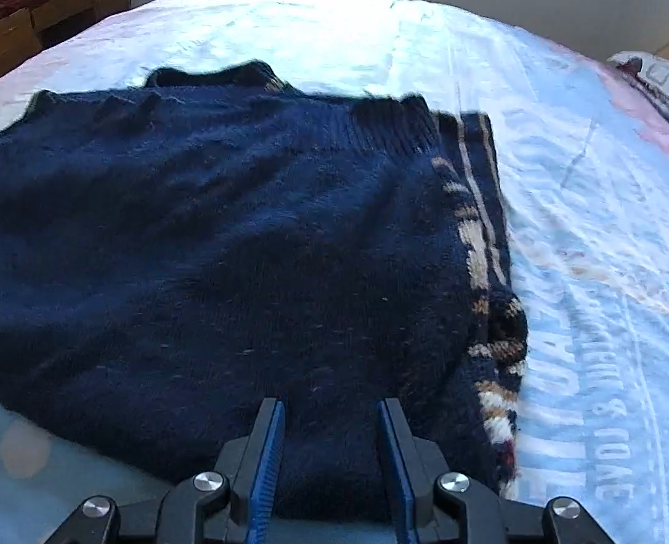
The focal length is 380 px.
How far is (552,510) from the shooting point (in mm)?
58

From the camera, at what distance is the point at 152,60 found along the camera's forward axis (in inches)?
15.95

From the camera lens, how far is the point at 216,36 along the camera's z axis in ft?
1.573

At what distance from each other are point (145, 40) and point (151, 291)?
1.938 feet

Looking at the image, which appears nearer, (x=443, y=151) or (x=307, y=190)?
(x=307, y=190)

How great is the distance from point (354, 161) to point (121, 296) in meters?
0.144

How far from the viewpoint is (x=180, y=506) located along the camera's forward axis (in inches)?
2.40

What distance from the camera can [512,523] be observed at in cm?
6.1

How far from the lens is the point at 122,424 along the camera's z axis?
4.35 inches

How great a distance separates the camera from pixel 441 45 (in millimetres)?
500

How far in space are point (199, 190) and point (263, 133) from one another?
0.062m

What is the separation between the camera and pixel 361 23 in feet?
1.846

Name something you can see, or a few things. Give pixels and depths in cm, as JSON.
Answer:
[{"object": "navy knitted sweater", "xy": [201, 270], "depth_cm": 15.6}, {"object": "bed", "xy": [601, 319], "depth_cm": 17.3}]

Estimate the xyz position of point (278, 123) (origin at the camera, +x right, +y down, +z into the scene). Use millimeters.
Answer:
(-36, -98, 232)

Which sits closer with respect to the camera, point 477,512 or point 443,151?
point 477,512

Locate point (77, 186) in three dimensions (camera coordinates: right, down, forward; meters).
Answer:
(-0.155, -0.056, 0.188)

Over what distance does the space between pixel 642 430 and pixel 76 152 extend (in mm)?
380

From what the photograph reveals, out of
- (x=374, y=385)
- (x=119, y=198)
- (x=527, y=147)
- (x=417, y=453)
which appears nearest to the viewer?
(x=417, y=453)
